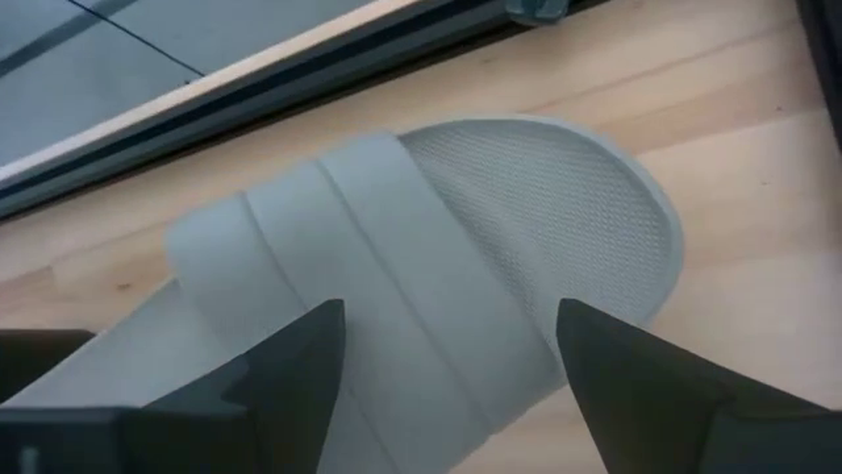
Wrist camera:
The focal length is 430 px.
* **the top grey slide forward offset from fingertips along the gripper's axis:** 28 millimeters
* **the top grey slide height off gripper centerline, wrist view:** 15 millimeters up
